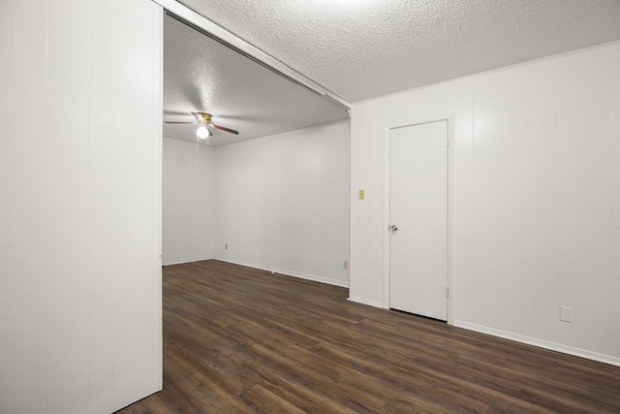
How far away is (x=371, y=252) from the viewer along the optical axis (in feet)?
11.5

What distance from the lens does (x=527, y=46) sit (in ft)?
7.62

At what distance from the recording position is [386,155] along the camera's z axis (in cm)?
339

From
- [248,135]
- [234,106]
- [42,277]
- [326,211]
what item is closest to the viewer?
[42,277]

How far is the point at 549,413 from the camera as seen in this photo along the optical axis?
1.63m

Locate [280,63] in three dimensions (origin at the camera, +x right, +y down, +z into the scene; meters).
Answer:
(-0.29, -1.39, 2.68)

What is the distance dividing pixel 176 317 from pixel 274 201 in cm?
282

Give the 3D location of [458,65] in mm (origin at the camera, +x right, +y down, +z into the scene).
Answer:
(1435, -1365, 2662)

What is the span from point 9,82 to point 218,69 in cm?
178

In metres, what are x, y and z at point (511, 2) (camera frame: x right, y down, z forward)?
(1.34, -1.36, 1.83)

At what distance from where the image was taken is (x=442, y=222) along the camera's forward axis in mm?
3016

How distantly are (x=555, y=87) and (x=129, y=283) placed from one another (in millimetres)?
3707

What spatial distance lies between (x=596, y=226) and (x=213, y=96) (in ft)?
13.5

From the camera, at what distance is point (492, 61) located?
2582 mm

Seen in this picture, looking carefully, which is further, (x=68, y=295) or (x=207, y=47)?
(x=207, y=47)

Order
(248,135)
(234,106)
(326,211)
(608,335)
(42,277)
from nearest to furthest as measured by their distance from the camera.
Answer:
(42,277), (608,335), (234,106), (326,211), (248,135)

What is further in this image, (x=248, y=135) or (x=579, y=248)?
(x=248, y=135)

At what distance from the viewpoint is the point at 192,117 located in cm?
443

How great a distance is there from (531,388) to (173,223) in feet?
19.5

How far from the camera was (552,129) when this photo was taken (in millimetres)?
2469

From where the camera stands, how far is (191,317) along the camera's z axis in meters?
3.00

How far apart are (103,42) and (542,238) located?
11.9 ft

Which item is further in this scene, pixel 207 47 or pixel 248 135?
pixel 248 135
